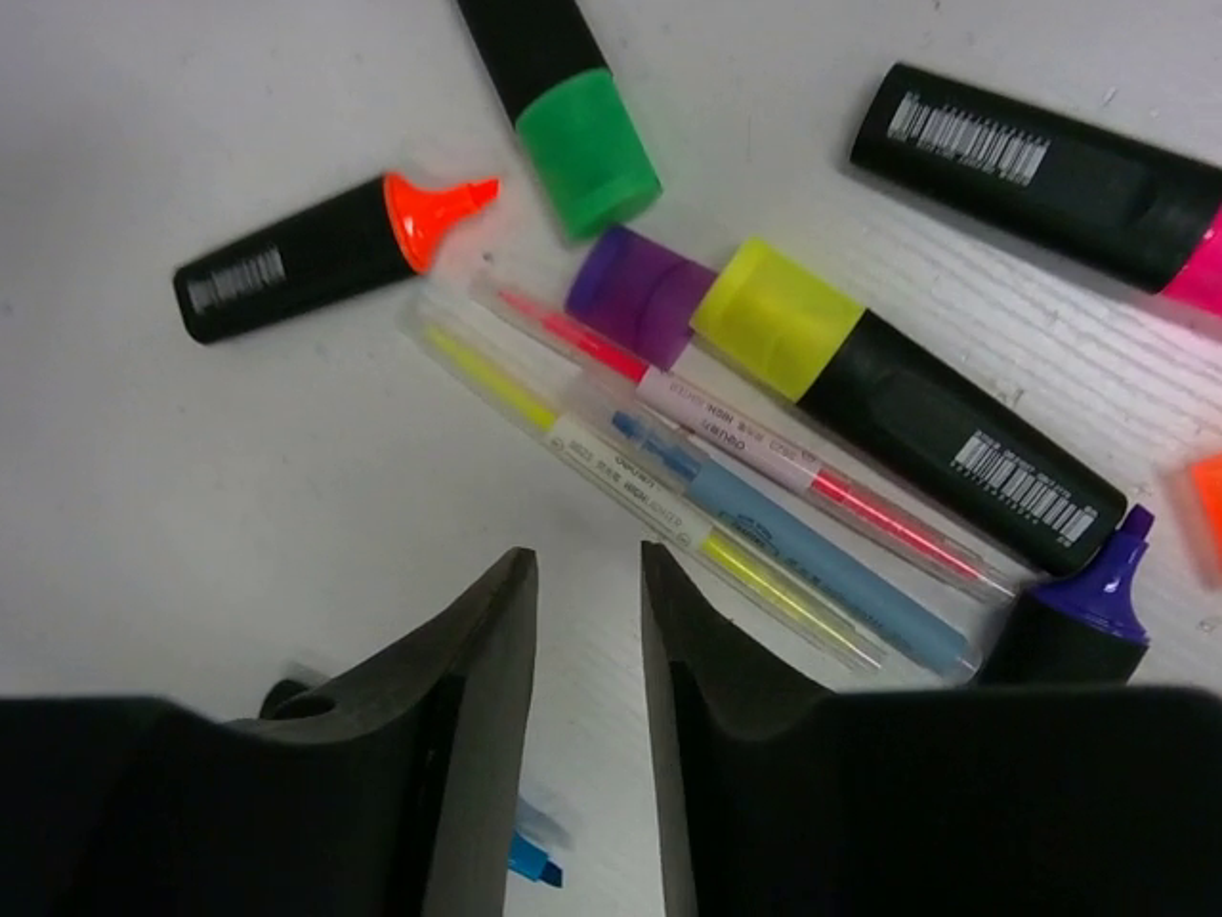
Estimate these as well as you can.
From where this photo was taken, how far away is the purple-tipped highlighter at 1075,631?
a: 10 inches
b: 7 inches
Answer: b
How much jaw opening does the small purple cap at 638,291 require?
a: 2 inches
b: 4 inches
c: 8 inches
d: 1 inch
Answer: d
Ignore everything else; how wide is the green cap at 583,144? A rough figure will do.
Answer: 1 inch.
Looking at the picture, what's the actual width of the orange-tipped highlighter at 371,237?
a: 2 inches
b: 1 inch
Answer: b
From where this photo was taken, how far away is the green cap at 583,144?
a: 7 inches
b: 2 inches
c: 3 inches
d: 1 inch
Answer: a
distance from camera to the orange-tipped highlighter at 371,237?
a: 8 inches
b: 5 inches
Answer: a
